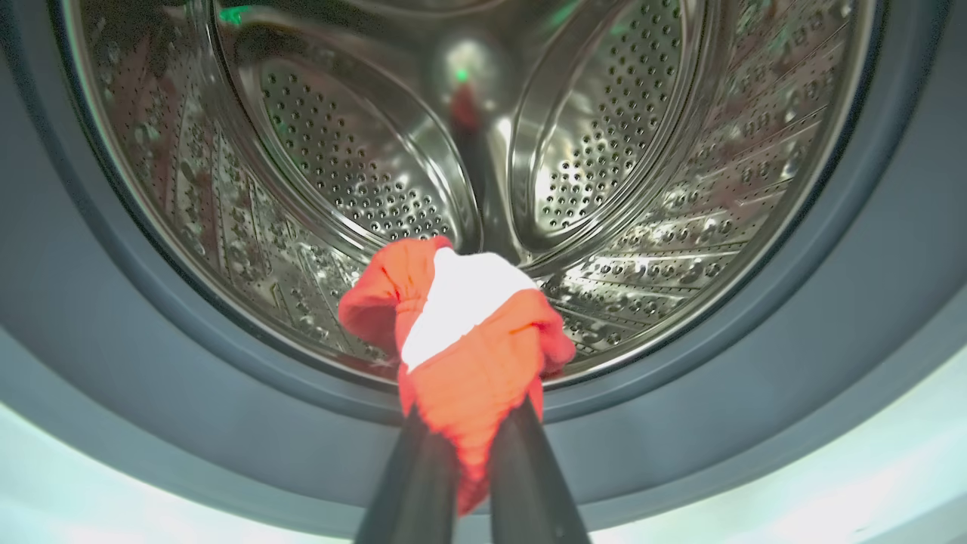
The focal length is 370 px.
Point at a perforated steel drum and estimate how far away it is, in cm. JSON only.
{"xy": [629, 171], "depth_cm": 45.0}
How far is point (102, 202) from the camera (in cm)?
13.4
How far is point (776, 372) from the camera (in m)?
0.15
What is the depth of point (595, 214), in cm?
47.4
